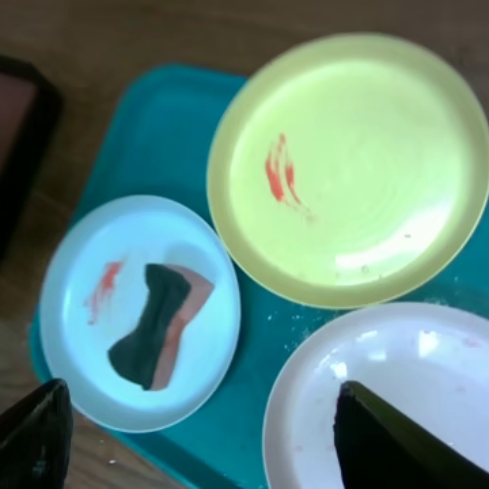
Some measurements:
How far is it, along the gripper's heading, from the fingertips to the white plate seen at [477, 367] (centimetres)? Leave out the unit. 14.4
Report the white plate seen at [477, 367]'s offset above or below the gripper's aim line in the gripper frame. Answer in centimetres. down: 11.2
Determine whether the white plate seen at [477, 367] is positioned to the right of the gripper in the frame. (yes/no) Yes
